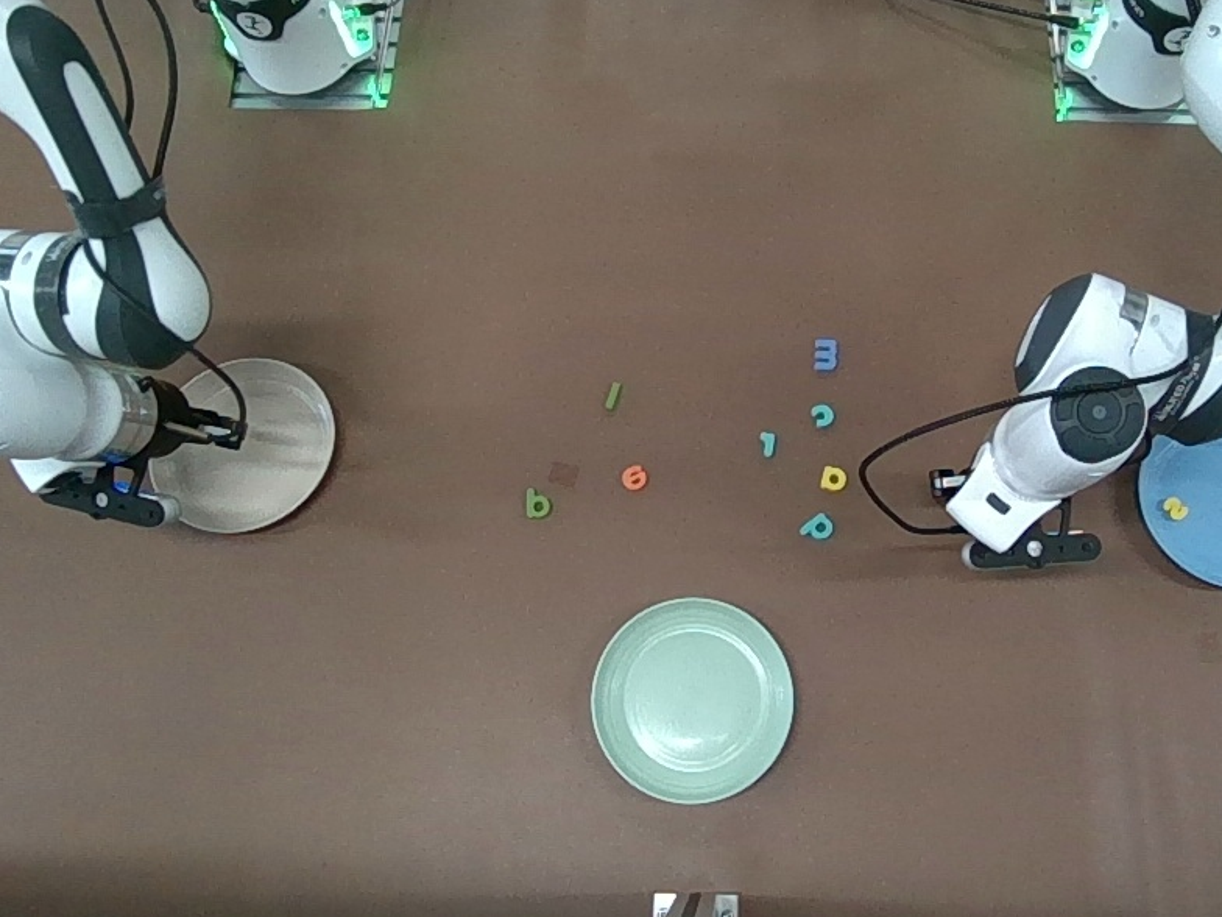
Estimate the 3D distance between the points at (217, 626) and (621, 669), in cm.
42.4
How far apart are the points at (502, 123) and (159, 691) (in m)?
0.751
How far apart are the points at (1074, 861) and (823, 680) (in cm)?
29.2
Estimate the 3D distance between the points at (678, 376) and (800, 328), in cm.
15.2
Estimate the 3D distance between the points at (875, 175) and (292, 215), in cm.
70.3
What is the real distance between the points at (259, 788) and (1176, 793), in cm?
90.1
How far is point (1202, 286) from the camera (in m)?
1.181
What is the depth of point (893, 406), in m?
1.136
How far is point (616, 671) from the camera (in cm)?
103.1
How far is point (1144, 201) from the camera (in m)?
1.213
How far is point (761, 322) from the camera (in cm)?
116.8
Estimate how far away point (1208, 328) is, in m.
0.786
